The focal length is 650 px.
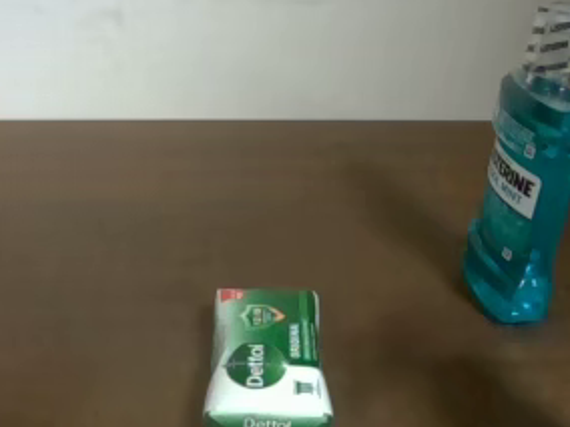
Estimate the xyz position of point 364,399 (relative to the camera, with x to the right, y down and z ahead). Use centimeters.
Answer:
(4.0, 9.3, 32.8)

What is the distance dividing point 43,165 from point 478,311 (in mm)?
358

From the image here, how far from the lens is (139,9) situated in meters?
0.567

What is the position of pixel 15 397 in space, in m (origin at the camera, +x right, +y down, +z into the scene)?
(-0.132, 0.090, 0.321)

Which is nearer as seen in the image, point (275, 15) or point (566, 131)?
point (566, 131)

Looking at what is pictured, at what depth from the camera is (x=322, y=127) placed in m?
0.622

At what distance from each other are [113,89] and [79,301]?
277 mm

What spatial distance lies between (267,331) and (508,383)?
0.131 meters

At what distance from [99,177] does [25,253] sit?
0.111 metres

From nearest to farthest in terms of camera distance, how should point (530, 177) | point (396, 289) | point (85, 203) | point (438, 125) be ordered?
point (530, 177)
point (396, 289)
point (85, 203)
point (438, 125)

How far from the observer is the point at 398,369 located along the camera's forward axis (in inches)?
13.68

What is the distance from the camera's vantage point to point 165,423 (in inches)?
12.24

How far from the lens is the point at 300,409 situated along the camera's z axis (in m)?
0.288

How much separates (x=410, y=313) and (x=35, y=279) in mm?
229

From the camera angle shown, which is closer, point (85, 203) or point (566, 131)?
point (566, 131)

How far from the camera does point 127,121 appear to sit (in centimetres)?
61.7

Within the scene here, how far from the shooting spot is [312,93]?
62.2 centimetres

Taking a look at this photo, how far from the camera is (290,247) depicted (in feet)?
1.459

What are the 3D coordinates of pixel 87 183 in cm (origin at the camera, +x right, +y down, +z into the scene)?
(-15.4, -2.4, 50.9)

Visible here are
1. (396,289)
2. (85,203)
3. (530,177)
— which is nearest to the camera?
(530,177)

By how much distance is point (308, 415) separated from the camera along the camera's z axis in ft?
0.940

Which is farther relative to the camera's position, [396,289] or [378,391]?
[396,289]

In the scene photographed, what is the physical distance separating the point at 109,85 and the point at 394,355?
1.261ft
